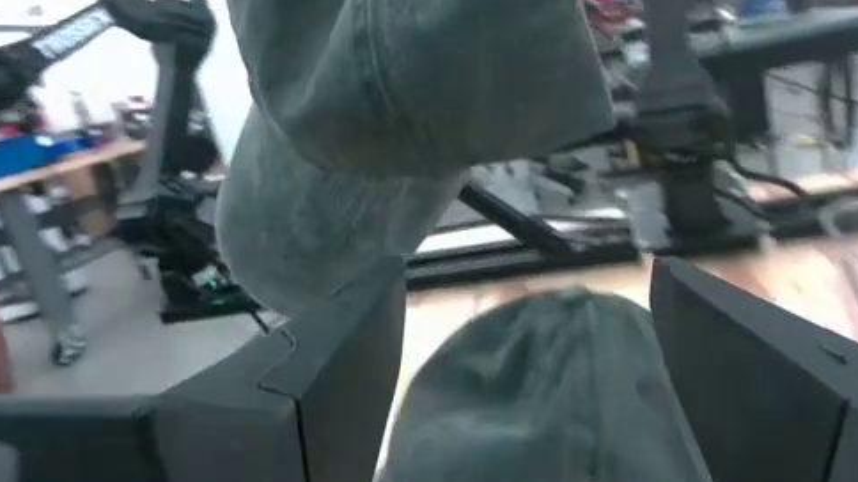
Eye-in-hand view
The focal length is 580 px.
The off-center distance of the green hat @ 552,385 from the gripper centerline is 1.0 inches to the right.
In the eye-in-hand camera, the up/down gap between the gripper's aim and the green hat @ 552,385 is 4.9 inches down.
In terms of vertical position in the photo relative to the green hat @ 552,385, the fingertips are further up.
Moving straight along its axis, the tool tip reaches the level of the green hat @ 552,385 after 4.6 inches.
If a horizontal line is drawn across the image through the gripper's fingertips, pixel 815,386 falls below it.
